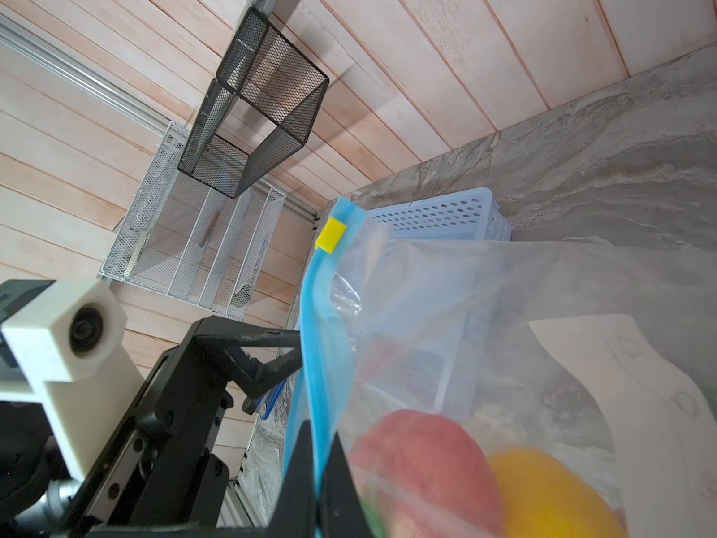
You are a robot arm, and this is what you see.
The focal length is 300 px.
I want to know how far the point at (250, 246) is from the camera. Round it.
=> About 74 cm from the camera.
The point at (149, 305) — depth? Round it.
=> About 66 cm from the camera.
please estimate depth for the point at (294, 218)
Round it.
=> Its depth is about 89 cm.
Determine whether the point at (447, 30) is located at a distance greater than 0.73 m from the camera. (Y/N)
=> N
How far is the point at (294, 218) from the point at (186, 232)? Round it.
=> I'd say 32 cm.
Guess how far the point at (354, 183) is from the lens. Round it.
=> The depth is 76 cm.
